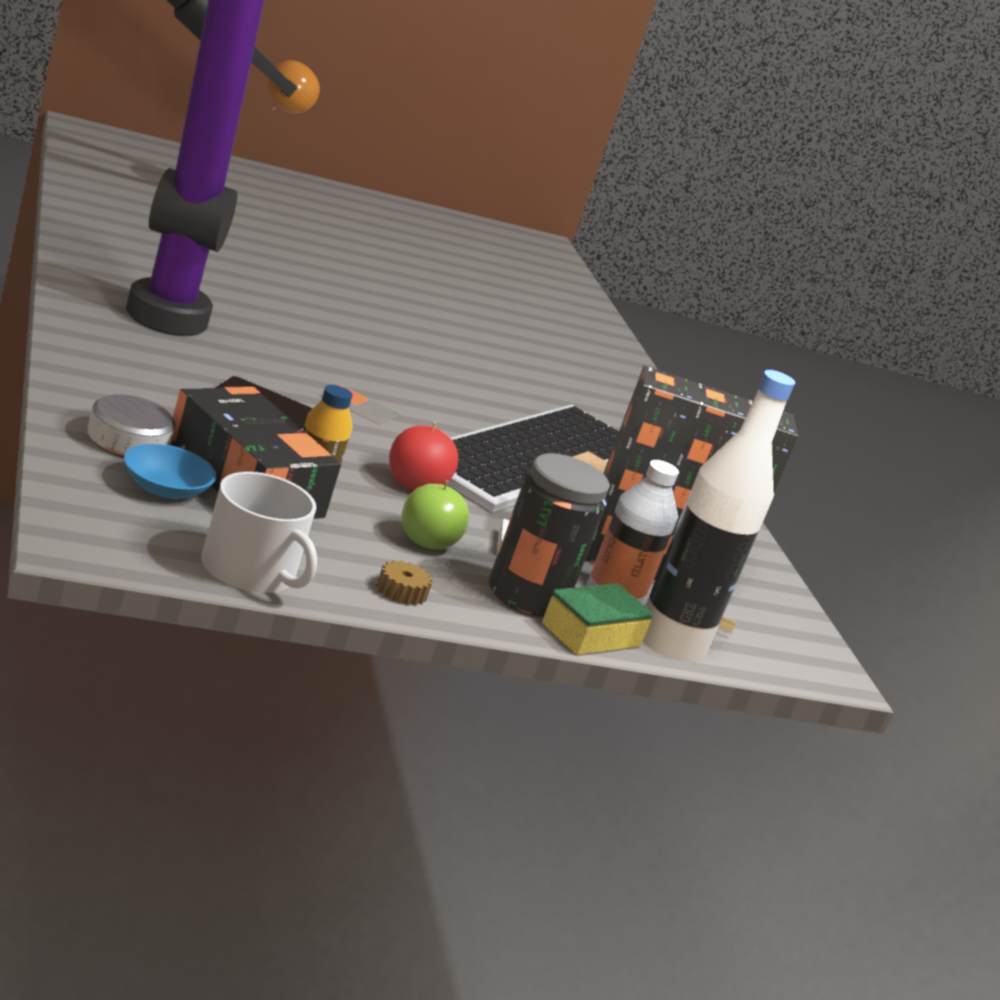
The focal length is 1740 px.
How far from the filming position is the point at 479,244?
2.798 m

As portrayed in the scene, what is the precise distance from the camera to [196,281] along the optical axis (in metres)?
2.075

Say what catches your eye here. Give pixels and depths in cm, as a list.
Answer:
- card (370, 409): 205.8 cm
- gear (404, 583): 165.7 cm

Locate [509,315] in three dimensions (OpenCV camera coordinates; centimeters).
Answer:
(1.4, -26.9, 252.8)

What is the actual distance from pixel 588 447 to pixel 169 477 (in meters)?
0.587

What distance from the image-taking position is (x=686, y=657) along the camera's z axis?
5.697 ft

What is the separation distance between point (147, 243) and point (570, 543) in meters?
0.921

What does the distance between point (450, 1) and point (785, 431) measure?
49.69 inches

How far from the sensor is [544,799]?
8.962 ft

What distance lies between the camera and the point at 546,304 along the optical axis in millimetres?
2629

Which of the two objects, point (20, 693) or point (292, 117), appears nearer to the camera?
point (20, 693)

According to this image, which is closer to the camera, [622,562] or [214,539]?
[214,539]

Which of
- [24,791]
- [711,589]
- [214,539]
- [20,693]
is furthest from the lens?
[20,693]

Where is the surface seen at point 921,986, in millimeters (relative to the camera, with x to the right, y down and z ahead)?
(631, 728, 2601)

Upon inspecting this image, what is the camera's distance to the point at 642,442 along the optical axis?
1.814 metres

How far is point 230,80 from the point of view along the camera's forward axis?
1928mm

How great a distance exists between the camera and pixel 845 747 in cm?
318.8

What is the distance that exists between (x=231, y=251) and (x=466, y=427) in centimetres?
51.3
